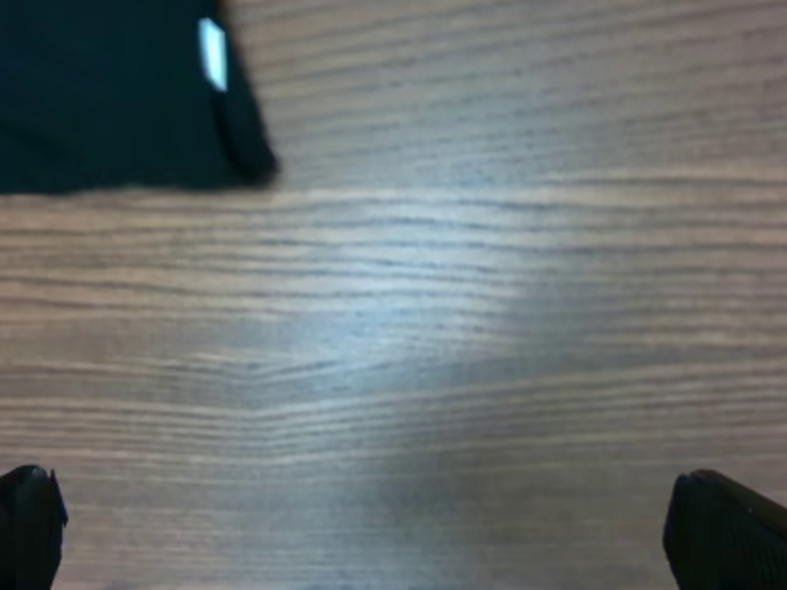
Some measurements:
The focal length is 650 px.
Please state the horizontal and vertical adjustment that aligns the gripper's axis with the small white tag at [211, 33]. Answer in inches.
2.7 left, 1.8 up
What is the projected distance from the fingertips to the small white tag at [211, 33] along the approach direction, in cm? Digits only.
23.3
